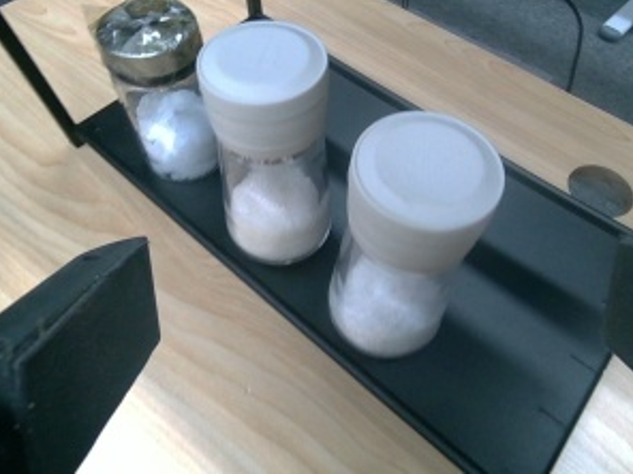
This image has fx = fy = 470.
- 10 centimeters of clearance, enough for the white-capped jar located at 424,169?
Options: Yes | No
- Yes
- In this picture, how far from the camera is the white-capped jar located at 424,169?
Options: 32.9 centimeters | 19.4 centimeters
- 19.4 centimeters
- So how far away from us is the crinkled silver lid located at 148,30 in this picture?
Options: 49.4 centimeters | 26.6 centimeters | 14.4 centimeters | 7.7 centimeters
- 26.6 centimeters
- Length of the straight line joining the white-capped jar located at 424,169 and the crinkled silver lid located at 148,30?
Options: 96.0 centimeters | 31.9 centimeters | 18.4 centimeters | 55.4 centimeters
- 18.4 centimeters
